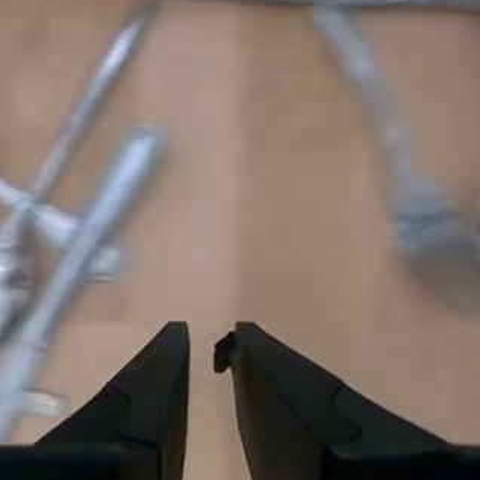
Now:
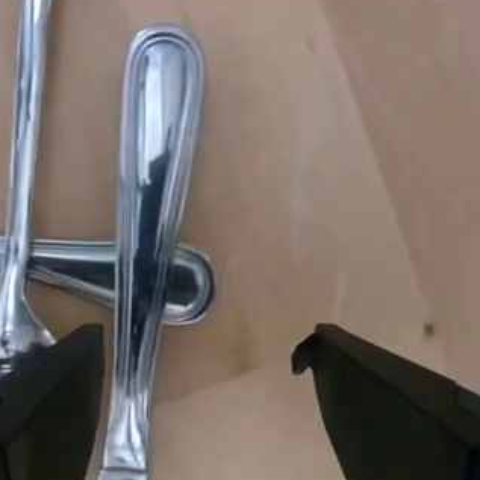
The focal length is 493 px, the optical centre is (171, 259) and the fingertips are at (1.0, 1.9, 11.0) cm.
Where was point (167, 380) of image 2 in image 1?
[75, 308]
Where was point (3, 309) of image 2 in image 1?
[4, 232]
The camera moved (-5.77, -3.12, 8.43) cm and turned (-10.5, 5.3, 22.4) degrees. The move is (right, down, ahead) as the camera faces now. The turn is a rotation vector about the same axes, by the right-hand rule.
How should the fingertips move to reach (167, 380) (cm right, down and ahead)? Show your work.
In image 1: (75, 308)
Lens distortion: small
Without the rotation = (75, 308) rotated by (10.5, -5.3, -22.4) degrees = (38, 262)
Disparity in x = 38 − 167 = -129 px
Pixels from centre = 38 − 171 = -133 px
Depth = (focal length × move right − pixels from centre × move ahead) / disparity = (493 × (-5.77) − (-133) × 8.43) / (-129) = (-2844.61 − (-1121.19)) / (-129) = -1723.42 / (-129) = 13.4 cm
Right of the camera = (x − centre x) × depth / focal length = (167 − 171) × 13.4 / 493 = -0.1 cm
Down from the camera = (y − centre y) × depth / focal length = (380 − 259) × 13.4 / 493 = 3.3 cm
From the fingertips = (right, down, depth) − fingertips = (-0.1, 3.3, 13.4) − (1.0, 1.9, 11.0) = (-1.1, 1.4, 2.4) cm
If I closed now, would that point be between the fingertips? no
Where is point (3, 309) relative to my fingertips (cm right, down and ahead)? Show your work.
In image 1: (4, 232)
Lens distortion: small
Without the rotation = (4, 232) rotated by (10.5, -5.3, -22.4) degrees = (-66, 218)
Disparity in y = 218 − 309 = -91 px
Pixels from centre = 218 − 259 = -41 px
Depth = (focal length × move down − pixels from centre × move ahead) / disparity = (493 × (-3.12) − (-41) × 8.43) / (-91) = (-1538.16 − (-345.63)) / (-91) = -1192.53 / (-91) = 13.1 cm
Right of the camera = (x − centre x) × depth / focal length = (3 − 171) × 13.1 / 493 = -4.5 cm
Down from the camera = (y − centre y) × depth / focal length = (309 − 259) × 13.1 / 493 = 1.3 cm
From the fingertips = (right, down, depth) − fingertips = (-4.5, 1.3, 13.1) − (1.0, 1.9, 11.0) = (-5.5, -0.6, 2.1) cm
If I closed now, would that point be between the fingertips? no
